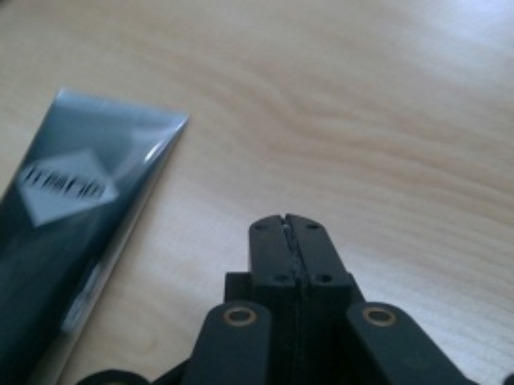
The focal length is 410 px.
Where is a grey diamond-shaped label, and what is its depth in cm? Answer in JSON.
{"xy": [65, 184], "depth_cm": 15.5}
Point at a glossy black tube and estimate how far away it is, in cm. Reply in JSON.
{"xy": [12, 316], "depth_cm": 13.1}
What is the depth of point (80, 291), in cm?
14.0
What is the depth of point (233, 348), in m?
0.063
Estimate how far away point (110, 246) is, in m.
0.151
